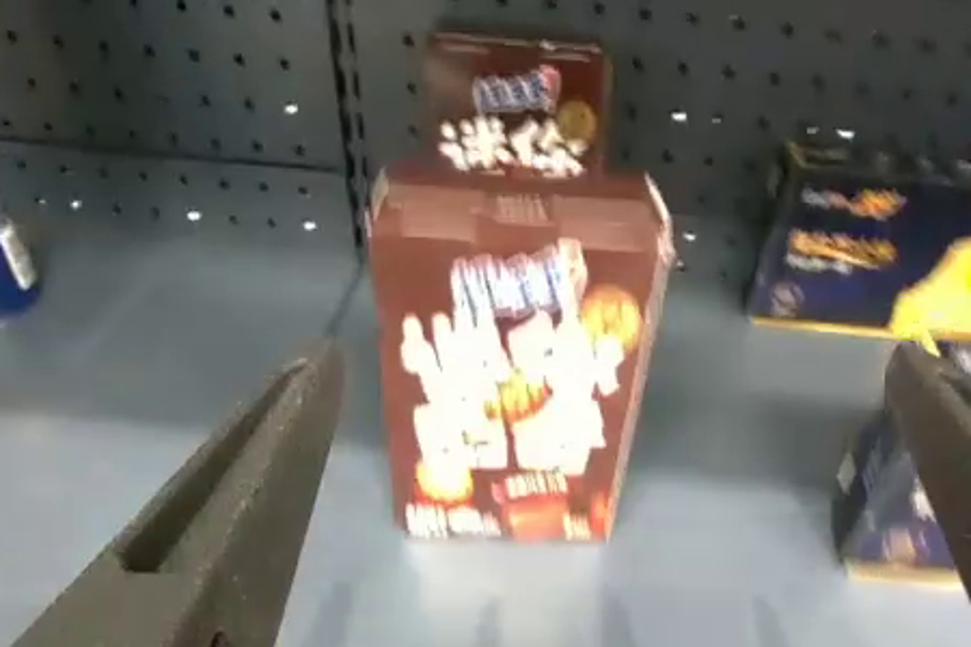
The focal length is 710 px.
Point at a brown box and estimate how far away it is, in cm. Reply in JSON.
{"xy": [518, 262], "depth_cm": 21.7}
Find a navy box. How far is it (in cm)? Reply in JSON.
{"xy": [911, 251], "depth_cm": 42.3}
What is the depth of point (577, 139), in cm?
36.1
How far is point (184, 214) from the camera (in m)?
0.439
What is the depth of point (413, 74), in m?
0.382
